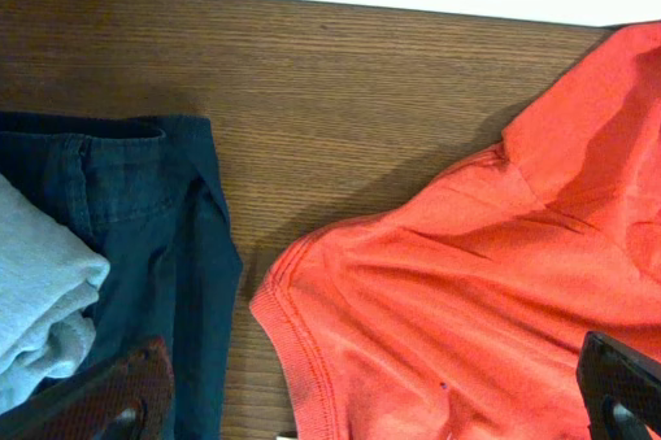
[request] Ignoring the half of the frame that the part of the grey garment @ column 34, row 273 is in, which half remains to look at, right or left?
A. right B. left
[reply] A
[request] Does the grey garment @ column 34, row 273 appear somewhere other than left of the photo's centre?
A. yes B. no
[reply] B
